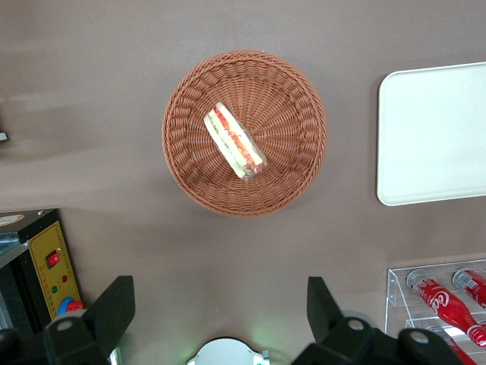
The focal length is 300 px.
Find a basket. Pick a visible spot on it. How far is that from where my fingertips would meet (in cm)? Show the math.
Where the fingertips would meet: pixel (223, 280), depth ~ 16.3 cm
Basket: pixel (267, 94), depth ~ 54.2 cm
Ahead = object depth - fingertip depth = 54.2 - 16.3 = 37.9 cm
Right of the fingertips ~ 5.4 cm
Down from the fingertips ~ -22.1 cm
Total distance = sqrt(ahead**2 + right**2 + down**2) = sqrt(37.9**2 + 5.4**2 + (-22.1)**2) = 44.2 cm
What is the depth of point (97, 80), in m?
0.538
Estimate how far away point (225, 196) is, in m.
0.582
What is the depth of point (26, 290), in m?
0.505
